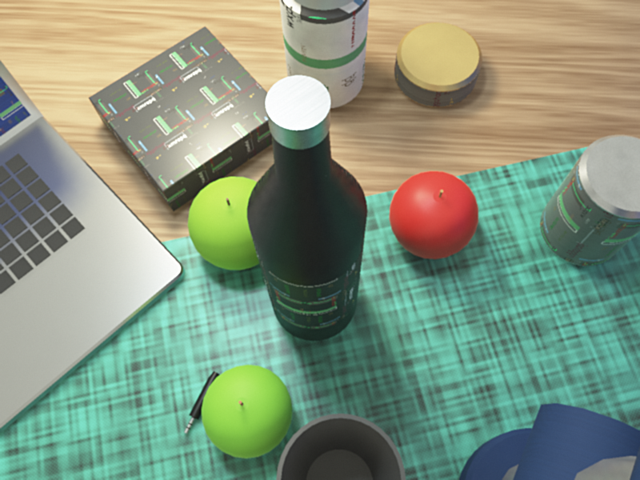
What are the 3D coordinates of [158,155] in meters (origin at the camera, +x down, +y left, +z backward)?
(-0.077, 0.148, -0.584)

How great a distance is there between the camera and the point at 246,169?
0.626m

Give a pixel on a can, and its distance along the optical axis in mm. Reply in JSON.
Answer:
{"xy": [438, 64], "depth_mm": 628}

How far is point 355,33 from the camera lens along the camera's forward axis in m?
0.558

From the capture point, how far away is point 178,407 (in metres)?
0.537

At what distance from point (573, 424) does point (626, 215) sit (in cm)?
18.2

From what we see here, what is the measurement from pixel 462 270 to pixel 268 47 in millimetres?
315

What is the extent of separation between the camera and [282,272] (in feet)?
1.333

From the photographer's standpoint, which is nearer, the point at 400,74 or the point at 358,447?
the point at 358,447

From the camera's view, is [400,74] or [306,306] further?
[400,74]

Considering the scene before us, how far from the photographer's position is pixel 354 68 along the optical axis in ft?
1.977

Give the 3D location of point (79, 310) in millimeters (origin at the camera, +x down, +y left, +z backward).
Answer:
(61, 211, -560)

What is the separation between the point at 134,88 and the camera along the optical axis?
0.613 metres

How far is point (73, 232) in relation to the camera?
1.928 feet

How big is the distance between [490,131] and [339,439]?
339mm

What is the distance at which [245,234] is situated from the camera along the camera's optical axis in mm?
524

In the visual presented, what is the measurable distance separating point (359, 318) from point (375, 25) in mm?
329

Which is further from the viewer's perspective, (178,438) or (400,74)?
(400,74)
